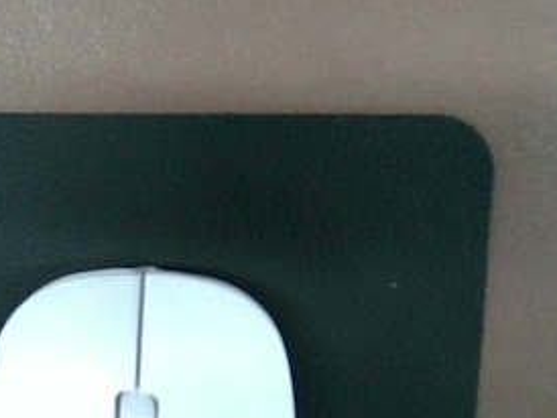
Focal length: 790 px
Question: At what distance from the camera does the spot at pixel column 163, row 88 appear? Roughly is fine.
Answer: ~15 centimeters

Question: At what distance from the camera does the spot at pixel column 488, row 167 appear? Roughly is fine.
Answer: ~16 centimeters

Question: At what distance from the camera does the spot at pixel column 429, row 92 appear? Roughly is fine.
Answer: ~15 centimeters

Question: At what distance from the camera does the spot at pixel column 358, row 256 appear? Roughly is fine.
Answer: ~16 centimeters

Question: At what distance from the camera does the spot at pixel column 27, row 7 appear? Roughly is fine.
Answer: ~14 centimeters

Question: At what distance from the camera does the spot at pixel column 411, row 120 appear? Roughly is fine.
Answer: ~15 centimeters

